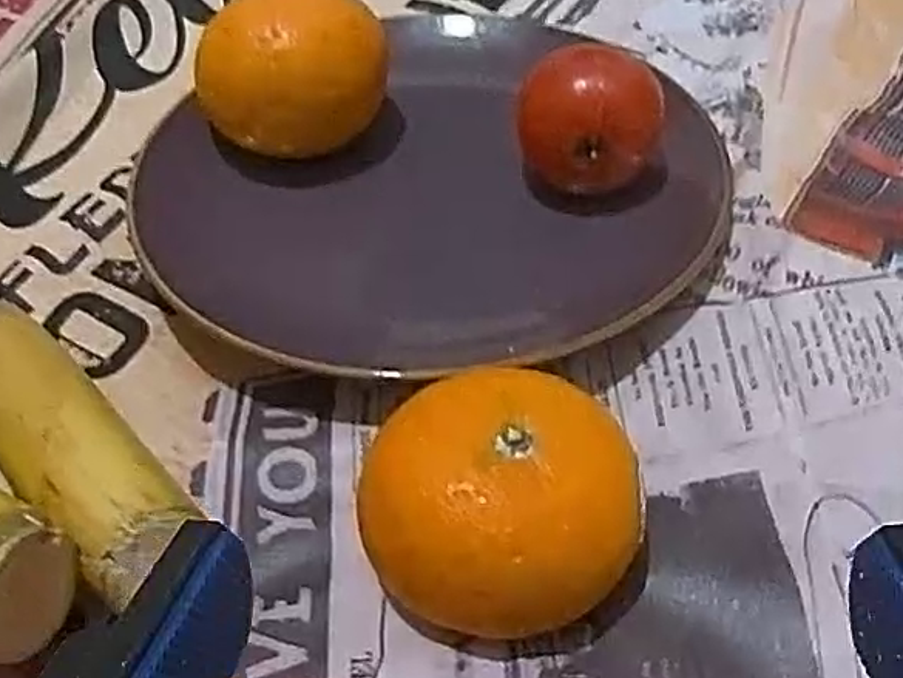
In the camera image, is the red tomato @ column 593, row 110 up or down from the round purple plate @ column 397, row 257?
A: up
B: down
A
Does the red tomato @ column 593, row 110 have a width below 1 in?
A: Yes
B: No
B
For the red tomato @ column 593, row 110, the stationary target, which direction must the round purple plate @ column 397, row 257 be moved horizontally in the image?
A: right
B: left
A
